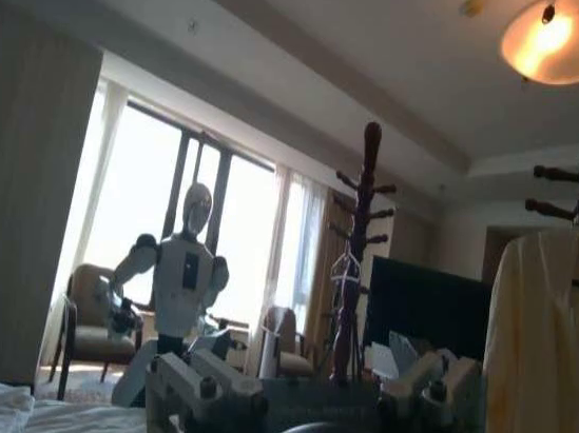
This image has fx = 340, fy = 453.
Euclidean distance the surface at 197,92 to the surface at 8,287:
1.97 metres.
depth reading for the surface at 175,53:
3.27 metres.
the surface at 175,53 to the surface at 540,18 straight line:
2.85 metres.
